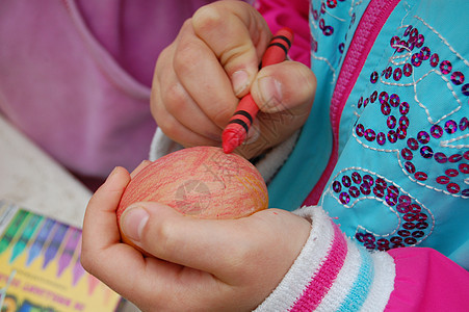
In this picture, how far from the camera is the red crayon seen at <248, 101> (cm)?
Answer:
21 cm
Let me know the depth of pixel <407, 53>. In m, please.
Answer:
0.19 m
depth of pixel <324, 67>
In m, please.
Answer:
0.24 m
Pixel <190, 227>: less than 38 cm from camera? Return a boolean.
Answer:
true
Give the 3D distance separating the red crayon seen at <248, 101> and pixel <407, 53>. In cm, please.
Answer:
6 cm
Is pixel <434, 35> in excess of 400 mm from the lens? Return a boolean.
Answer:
false
